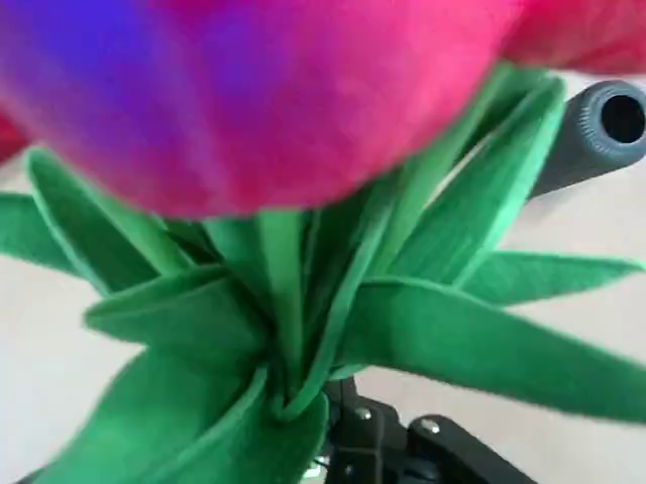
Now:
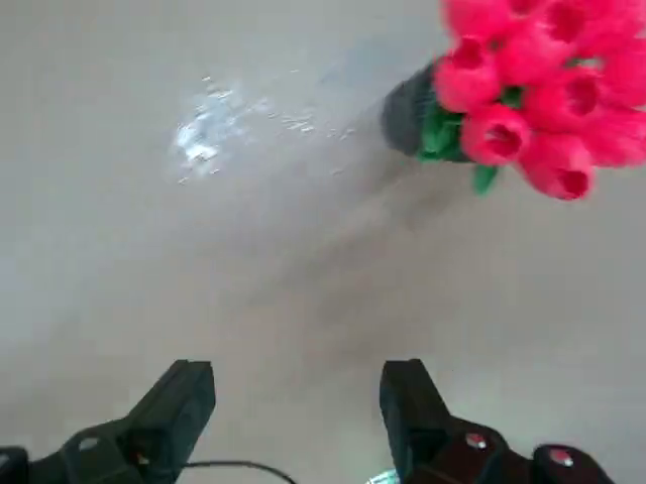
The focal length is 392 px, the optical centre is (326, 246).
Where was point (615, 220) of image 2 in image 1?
out of view
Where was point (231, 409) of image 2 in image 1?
out of view
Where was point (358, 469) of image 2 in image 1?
out of view
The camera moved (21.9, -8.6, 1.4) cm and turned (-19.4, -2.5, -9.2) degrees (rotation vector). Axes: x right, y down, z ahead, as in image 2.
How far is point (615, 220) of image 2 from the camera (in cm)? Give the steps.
Match in image 1: out of view, so can't triangulate
Estimated depth ≈ 54.3 cm
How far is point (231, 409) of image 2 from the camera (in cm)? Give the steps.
Match in image 1: out of view, so can't triangulate
Estimated depth ≈ 61.4 cm
